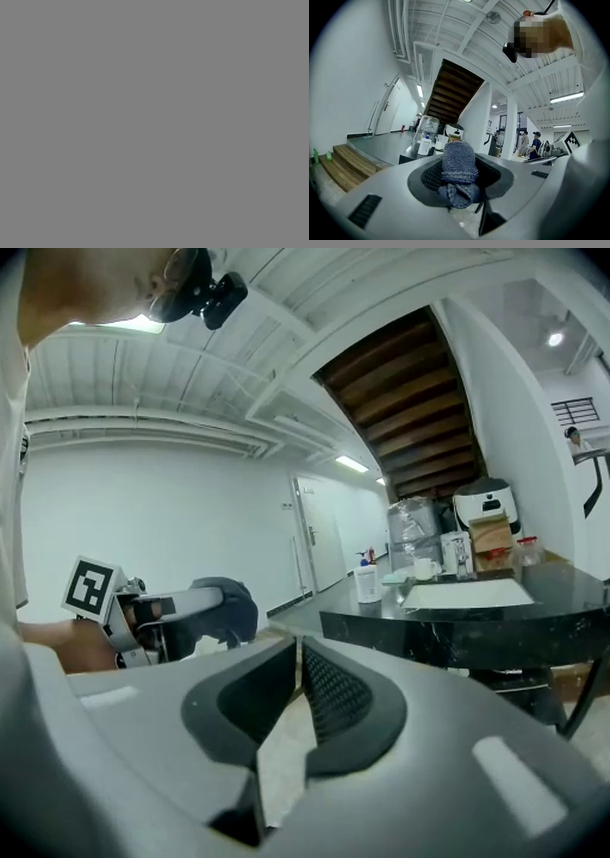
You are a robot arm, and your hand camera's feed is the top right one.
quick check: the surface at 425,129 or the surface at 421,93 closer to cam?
The surface at 425,129

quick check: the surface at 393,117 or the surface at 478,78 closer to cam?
The surface at 478,78

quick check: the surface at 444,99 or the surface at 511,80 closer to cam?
The surface at 511,80

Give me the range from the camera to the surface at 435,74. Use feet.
Roughly 6.6 ft

